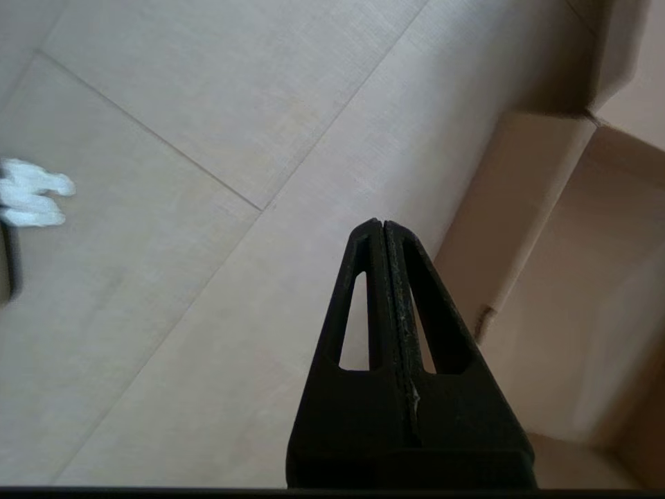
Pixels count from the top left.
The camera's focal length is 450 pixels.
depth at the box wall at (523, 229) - 303 millimetres.
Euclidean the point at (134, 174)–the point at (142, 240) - 60 millimetres.
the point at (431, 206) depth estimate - 404 millimetres.
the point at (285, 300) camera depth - 432 millimetres.
